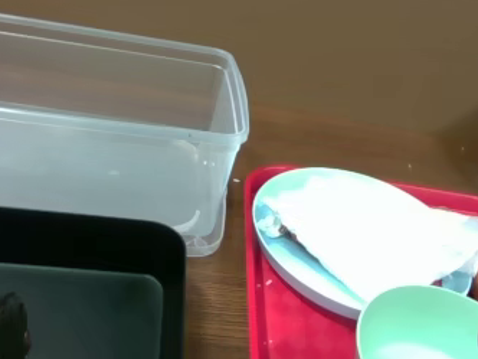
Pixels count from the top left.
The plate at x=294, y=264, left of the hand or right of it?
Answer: Right.
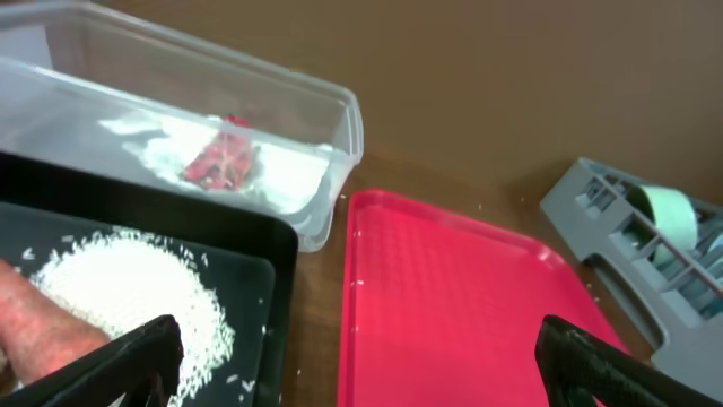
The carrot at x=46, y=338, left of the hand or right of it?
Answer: Left.
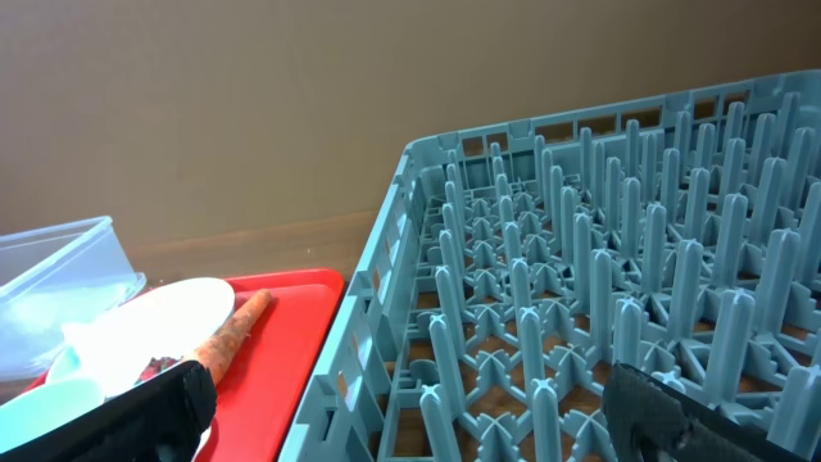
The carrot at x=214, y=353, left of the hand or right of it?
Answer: Left.
